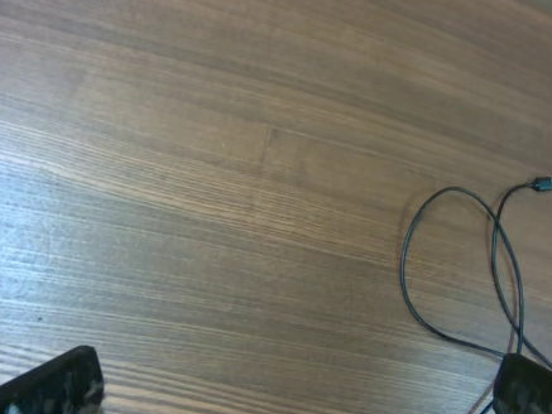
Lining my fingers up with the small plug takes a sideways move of 26.3 centimetres to the right.
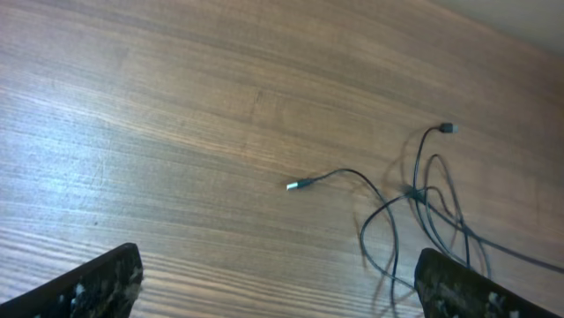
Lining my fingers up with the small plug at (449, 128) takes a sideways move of 26.3 centimetres to the right.
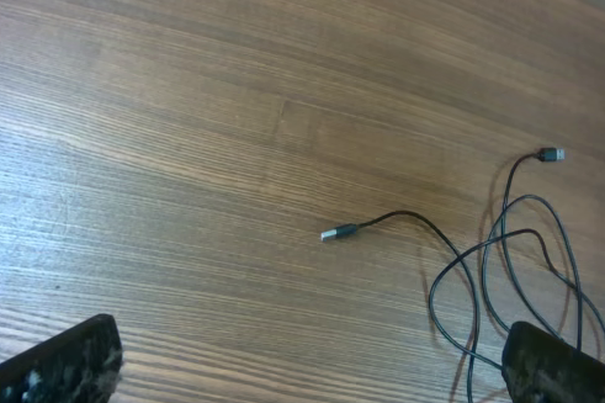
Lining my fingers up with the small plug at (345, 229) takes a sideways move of 2.5 centimetres to the right.
